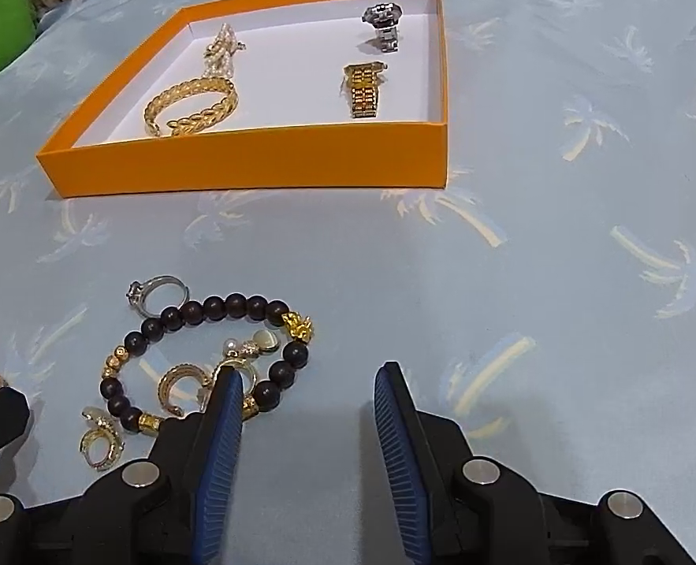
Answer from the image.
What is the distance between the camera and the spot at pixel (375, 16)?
268 mm
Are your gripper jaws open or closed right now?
They are open
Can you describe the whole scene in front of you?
A shallow orange box with a white inside sits on a light blue cloth with a palm tree pattern, holding a few pieces of jewelry. Closer to my gripper, a dark beaded bracelet lies on the cloth with a ring and several small gold-coloured pieces in and around it. My two black jaws with blue ridged pads reach in from the bottom of the view.
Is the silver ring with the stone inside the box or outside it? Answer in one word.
Outside
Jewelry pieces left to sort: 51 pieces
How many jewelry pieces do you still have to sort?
51 pieces
